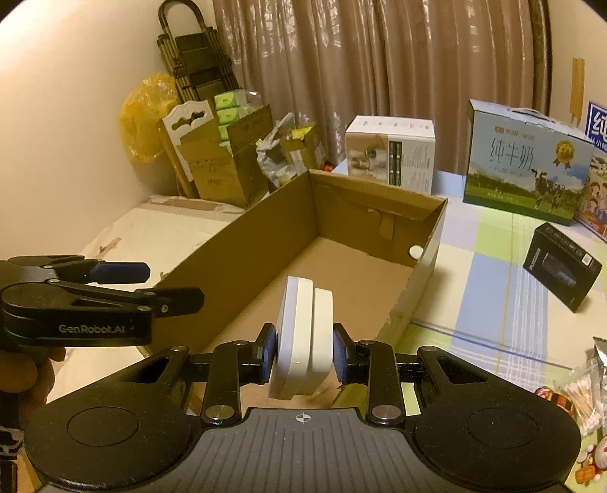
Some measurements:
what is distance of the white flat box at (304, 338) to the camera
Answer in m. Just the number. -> 0.117
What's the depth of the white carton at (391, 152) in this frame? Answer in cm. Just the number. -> 50.0
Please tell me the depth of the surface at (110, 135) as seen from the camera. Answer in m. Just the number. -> 1.104
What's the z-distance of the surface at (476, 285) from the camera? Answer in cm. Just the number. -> 35.8
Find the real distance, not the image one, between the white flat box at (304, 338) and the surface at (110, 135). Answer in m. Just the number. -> 1.565
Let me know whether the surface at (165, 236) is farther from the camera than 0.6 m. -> Yep.
